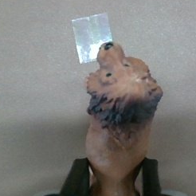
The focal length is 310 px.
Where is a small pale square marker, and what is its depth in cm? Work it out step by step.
Location: (92, 37)
Edge pixels: (75, 42), (110, 34)
Size in pixels = √((110 - 75)² + (42 - 34)²) = 36 px
True size ≈ 2.4 cm
Distance from the camera = focal length · true size / size in pixels = 310 · 2.4 / 36 = 20.7 cm
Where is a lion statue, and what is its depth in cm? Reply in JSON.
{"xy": [118, 130], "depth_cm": 12.7}
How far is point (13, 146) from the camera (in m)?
0.19
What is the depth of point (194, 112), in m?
0.20
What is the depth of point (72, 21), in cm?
20.0
